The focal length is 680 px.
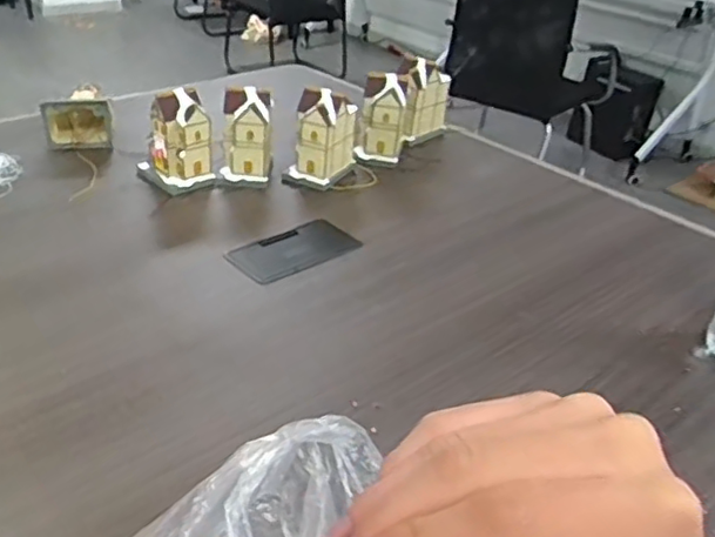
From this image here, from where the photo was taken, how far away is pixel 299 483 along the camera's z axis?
484mm

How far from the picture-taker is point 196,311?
734 mm

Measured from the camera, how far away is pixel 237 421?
22.37 inches

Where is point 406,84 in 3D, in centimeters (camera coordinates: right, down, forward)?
(7.4, -28.7, 110.9)

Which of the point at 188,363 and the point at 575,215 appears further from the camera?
the point at 575,215

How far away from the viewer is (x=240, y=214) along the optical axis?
94.9 cm

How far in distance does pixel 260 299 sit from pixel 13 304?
26.5 cm

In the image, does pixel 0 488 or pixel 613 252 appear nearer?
pixel 0 488

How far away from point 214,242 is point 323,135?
0.24m

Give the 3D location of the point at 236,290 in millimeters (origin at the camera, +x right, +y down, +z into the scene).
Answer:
(-138, 25, 770)

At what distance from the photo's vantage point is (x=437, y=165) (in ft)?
3.75

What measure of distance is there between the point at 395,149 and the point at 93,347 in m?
0.61

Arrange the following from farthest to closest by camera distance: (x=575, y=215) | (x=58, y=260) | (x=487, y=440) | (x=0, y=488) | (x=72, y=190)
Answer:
(x=575, y=215) → (x=72, y=190) → (x=58, y=260) → (x=0, y=488) → (x=487, y=440)

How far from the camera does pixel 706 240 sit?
0.95 m

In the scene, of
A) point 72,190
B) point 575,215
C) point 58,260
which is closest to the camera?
point 58,260

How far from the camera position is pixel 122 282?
30.42 inches

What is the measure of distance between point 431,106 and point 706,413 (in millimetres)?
680

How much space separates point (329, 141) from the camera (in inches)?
39.07

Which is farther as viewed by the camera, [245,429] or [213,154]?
[213,154]

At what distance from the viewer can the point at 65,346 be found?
2.164 ft

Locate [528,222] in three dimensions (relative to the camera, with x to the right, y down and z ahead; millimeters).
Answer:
(242, -64, 1017)

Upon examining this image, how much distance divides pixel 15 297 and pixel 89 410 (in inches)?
8.29

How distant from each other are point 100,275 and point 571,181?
0.72 meters
